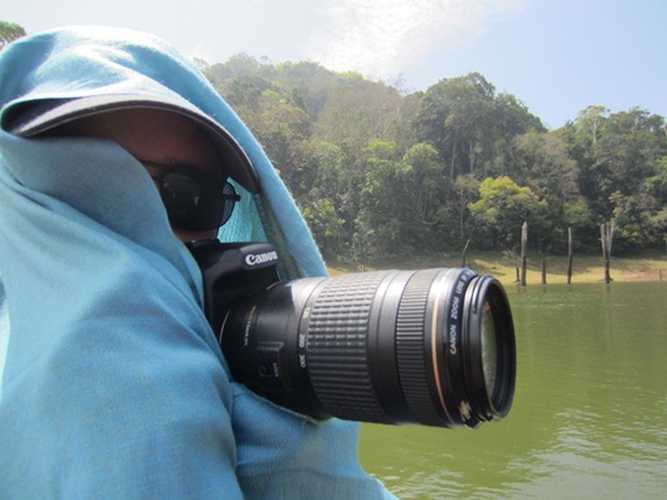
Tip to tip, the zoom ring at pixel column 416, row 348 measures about 8.2 cm.
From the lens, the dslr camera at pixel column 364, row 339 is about 50.2 cm away.
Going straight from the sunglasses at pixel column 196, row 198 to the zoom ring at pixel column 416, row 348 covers 17.3 cm.
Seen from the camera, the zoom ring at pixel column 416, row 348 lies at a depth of 48.8 cm.
